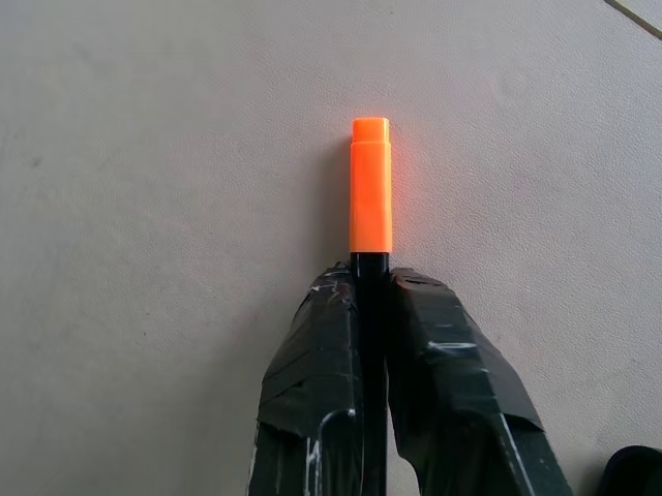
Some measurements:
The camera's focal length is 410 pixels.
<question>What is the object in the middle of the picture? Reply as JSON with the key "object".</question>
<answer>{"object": "pen"}</answer>
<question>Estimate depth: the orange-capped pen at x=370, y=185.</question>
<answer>9.8 centimeters</answer>
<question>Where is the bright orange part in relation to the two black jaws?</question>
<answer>just beyond their tips</answer>
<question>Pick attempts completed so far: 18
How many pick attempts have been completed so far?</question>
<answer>18 pick attempts have been completed so far.</answer>
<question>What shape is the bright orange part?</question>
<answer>It is long, narrow and straight, with a slightly narrower end.</answer>
